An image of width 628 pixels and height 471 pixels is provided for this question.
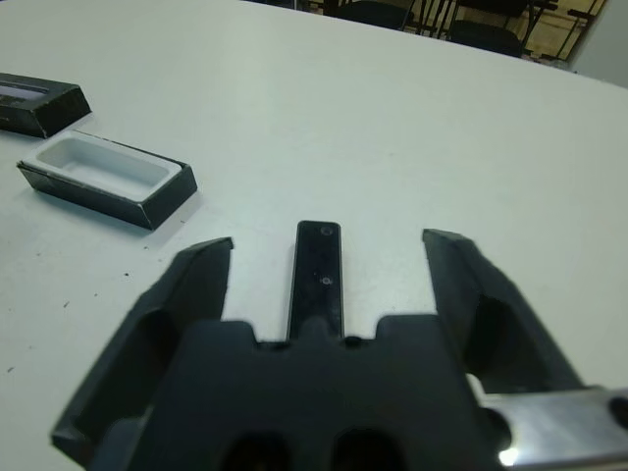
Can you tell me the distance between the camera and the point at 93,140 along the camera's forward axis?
206 mm

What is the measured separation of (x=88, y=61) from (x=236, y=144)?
0.894 ft

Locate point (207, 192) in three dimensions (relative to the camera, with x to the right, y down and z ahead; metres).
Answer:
(-0.087, -0.044, 0.218)

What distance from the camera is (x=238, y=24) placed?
0.48 m

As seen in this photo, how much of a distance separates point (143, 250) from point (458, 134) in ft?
1.01

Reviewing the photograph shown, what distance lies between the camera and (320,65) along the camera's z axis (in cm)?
39.4

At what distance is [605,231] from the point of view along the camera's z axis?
0.754ft

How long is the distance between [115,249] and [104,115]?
0.595ft

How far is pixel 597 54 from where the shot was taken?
1.95m

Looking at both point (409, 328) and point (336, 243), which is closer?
point (409, 328)

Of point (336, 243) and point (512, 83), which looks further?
point (512, 83)

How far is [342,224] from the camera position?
21.0 centimetres

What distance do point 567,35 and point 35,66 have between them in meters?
3.11

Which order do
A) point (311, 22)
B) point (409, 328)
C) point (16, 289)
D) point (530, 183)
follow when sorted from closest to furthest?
point (409, 328)
point (16, 289)
point (530, 183)
point (311, 22)

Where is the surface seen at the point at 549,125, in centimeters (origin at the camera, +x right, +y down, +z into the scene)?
(26.6, -14.9, 33.9)

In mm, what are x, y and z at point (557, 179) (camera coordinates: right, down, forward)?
(219, -68, 271)

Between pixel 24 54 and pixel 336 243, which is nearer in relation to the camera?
pixel 336 243

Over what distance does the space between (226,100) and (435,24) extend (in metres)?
2.75

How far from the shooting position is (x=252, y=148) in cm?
25.9

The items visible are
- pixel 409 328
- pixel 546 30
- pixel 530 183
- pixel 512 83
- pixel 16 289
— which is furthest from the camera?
pixel 546 30

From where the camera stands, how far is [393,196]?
0.768 feet

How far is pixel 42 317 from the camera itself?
0.15 meters

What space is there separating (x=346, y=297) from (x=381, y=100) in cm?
27.1
